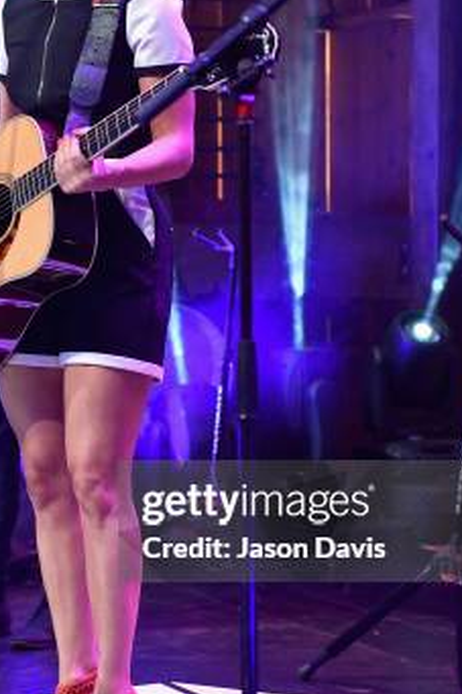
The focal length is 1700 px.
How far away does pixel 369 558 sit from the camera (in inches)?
229

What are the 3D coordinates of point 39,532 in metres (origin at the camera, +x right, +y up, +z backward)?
(-0.39, -0.37, -3.42)

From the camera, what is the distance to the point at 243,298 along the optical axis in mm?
2380

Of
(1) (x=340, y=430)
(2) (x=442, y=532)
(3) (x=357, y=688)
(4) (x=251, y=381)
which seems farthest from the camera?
(1) (x=340, y=430)

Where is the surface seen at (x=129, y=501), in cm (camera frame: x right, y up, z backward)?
(-20, -30, -331)

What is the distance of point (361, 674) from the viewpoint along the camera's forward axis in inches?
176

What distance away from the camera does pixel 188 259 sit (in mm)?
6926

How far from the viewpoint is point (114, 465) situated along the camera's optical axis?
325cm

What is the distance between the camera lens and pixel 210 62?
230 centimetres

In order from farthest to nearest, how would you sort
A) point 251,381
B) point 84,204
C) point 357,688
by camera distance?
point 357,688 → point 84,204 → point 251,381

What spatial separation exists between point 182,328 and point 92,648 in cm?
334

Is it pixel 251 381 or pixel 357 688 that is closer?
pixel 251 381

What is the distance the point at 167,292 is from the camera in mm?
3304

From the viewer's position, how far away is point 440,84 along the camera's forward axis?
20.4ft

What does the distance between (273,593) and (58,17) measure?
283 centimetres

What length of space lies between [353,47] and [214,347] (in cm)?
153

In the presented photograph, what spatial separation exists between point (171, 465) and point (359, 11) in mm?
2186

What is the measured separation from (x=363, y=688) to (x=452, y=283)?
2233 mm

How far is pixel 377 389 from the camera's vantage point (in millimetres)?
5865

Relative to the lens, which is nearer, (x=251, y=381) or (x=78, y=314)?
(x=251, y=381)

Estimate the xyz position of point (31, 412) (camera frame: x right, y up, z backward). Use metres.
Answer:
(-0.39, -0.13, -3.33)

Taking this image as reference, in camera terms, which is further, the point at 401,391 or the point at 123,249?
the point at 401,391

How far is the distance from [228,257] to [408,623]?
2.19 meters
